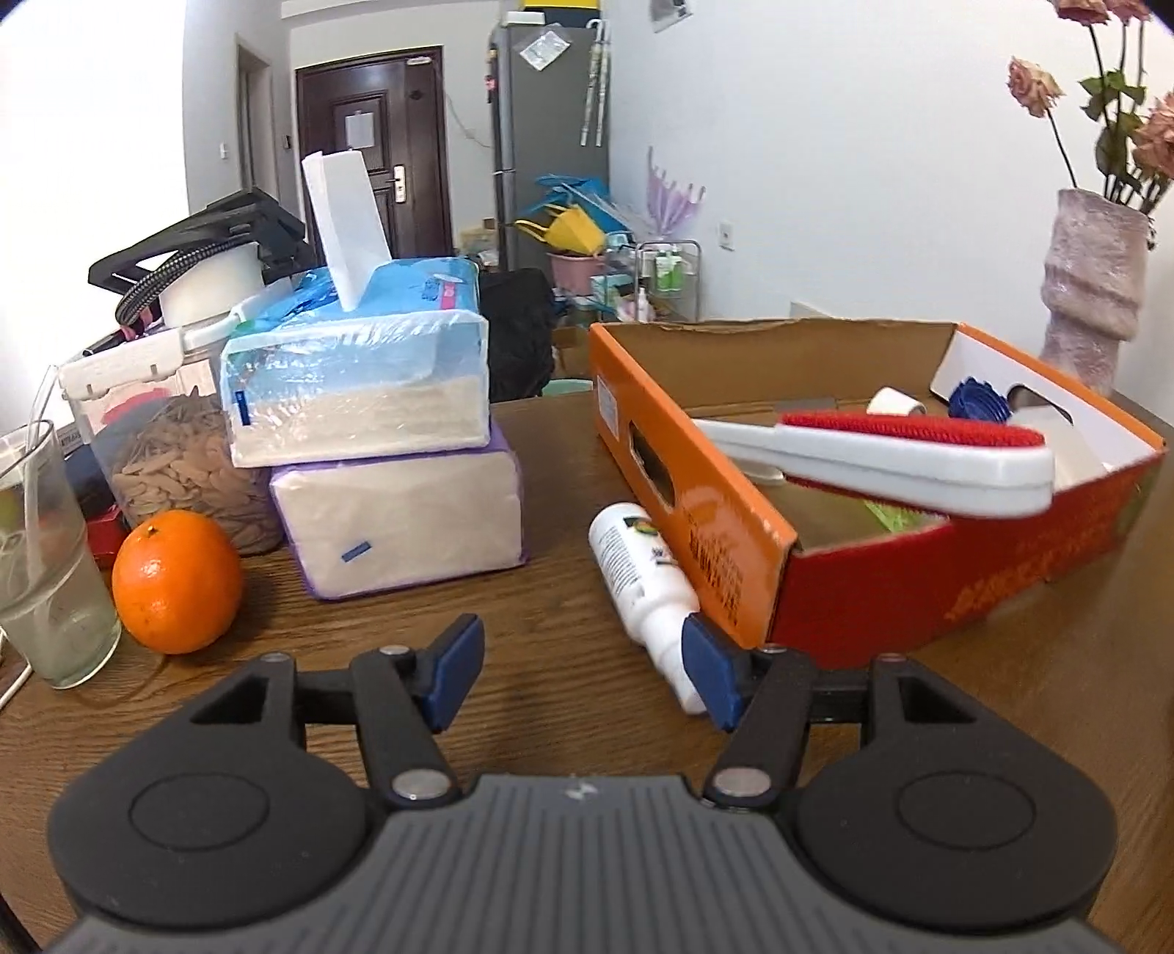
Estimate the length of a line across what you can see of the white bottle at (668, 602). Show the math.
Actual size: about 2.7 cm
Endpoints: (625, 628), (692, 588)
Apparent size = sqrt((692 - 625)^2 + (628 - 588)^2) = 78 px
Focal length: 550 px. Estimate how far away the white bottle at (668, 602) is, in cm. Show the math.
Depth = focal length * actual size / apparent size = 550 * 2.7 / 78 = 19.0 cm
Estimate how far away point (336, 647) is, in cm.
20.4
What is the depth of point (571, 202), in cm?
231.1
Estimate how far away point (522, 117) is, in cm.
230.3
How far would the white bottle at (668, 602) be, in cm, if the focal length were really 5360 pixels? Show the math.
Depth = focal length * actual size / apparent size = 5360 * 2.7 / 78 = 185.5 cm
